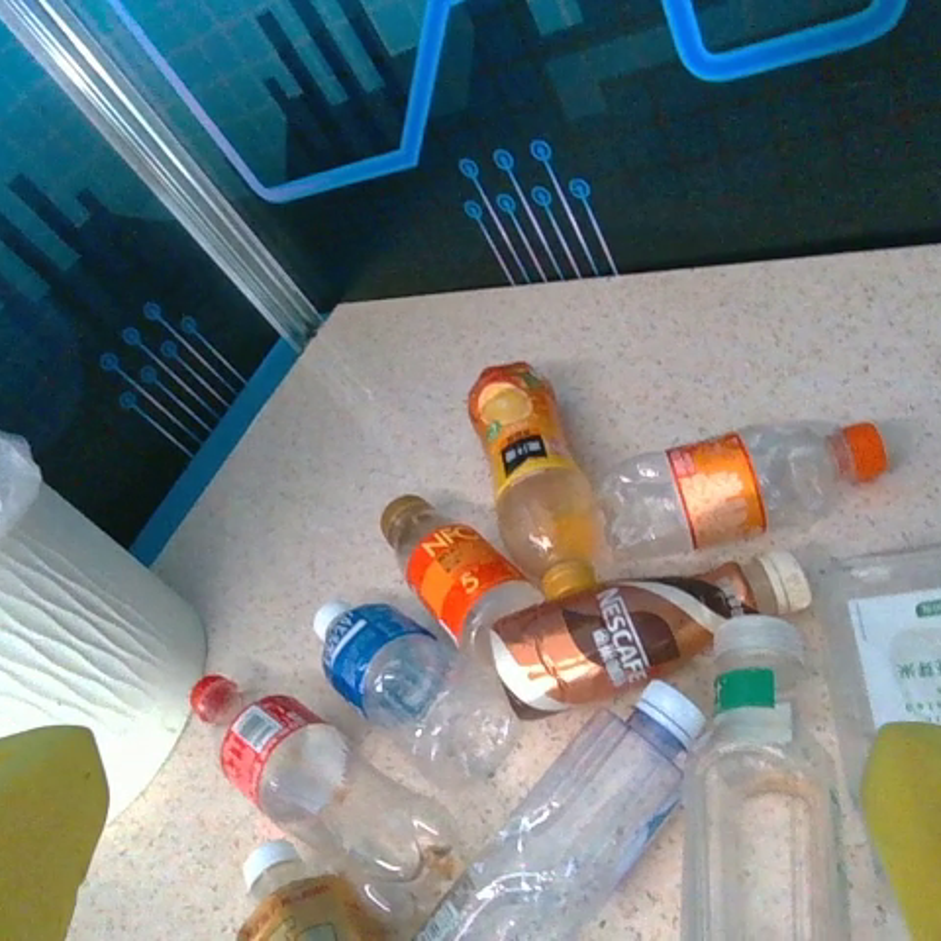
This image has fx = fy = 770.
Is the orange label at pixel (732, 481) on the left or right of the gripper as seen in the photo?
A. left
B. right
B
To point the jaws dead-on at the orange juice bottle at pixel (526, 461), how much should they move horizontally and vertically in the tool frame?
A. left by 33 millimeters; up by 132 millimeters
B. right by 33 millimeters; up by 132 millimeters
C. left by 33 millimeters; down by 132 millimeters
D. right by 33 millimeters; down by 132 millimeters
D
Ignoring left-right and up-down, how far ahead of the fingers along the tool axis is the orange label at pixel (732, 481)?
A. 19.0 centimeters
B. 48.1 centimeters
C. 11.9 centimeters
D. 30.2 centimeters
D
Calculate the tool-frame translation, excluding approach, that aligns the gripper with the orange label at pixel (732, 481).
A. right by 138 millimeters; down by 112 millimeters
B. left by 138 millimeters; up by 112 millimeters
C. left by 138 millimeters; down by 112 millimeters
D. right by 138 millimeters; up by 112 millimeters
A
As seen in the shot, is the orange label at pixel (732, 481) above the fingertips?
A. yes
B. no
A
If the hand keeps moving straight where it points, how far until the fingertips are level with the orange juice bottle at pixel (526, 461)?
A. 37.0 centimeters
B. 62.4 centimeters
A
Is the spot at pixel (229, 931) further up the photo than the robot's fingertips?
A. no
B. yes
A
